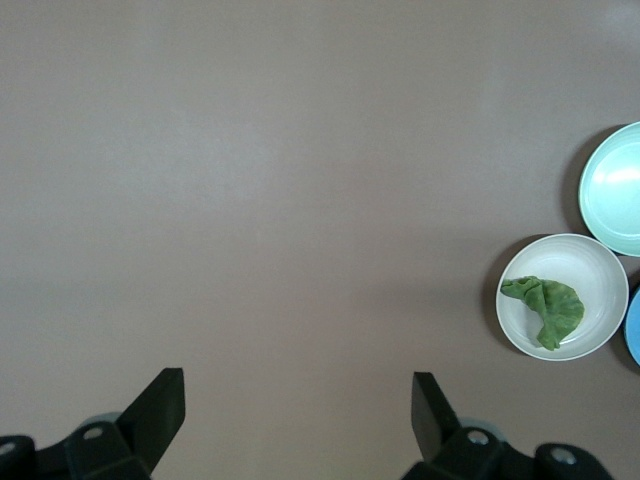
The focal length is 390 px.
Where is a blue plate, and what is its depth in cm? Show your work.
Position in the image: (610, 182)
Endpoints: (609, 136), (609, 247)
Apparent span = 247 - 136 = 111 px
Actual span ≈ 16.2 cm
Distance from the camera = focal length × actual span / apparent span = 390 × 16.2 / 111 = 56.9 cm
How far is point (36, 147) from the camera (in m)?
0.594
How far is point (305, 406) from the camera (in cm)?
63.8
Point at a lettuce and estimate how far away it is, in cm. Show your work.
Position in the image: (556, 302)
Endpoints: (527, 277), (569, 333)
Apparent span = √((569 - 527)² + (333 - 277)²) = 70 px
Actual span ≈ 10.7 cm
Distance from the camera = focal length × actual span / apparent span = 390 × 10.7 / 70 = 59.6 cm
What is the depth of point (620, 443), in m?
0.633
